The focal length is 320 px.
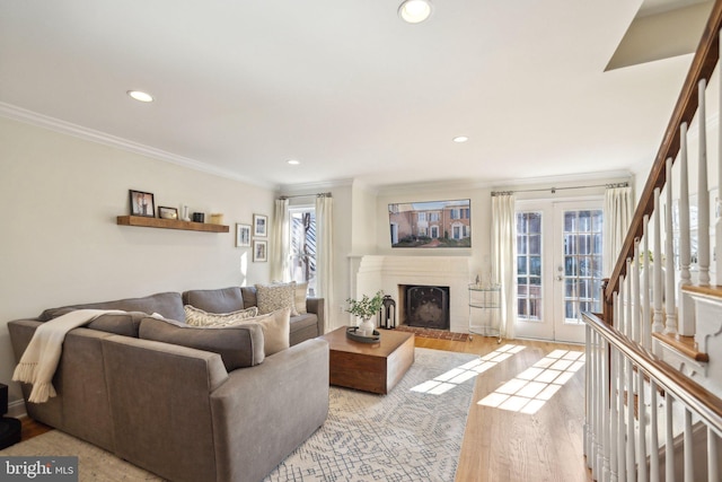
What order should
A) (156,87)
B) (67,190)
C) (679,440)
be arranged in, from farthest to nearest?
(67,190) → (156,87) → (679,440)

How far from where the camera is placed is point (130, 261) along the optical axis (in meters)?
3.31

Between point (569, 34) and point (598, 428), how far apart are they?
2.09 m

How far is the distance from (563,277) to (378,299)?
3026 mm

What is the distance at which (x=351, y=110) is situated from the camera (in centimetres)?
251

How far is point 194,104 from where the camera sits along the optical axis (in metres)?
2.46

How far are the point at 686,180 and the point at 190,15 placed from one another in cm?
222

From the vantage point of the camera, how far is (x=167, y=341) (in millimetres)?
1867

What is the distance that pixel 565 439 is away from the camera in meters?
2.28

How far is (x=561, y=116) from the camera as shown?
2639 mm

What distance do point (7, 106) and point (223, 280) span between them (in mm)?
2633

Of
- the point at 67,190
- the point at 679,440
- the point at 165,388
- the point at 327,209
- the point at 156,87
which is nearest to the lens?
the point at 679,440

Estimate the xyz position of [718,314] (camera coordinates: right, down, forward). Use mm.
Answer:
(1167, 240, 1049)

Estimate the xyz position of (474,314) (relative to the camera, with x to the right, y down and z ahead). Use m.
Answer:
(1.80, 1.17, 5.11)

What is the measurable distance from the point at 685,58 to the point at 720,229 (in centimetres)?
146

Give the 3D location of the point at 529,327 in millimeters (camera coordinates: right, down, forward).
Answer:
(2562, 1319, 4875)

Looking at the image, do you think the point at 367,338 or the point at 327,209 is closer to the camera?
the point at 367,338

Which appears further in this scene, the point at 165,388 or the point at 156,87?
the point at 156,87

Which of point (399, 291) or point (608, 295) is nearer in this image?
point (608, 295)

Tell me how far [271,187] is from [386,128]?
2.96 meters

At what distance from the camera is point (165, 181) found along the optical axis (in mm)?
3693

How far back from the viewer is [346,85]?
2.14 metres

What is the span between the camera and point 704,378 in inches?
44.2
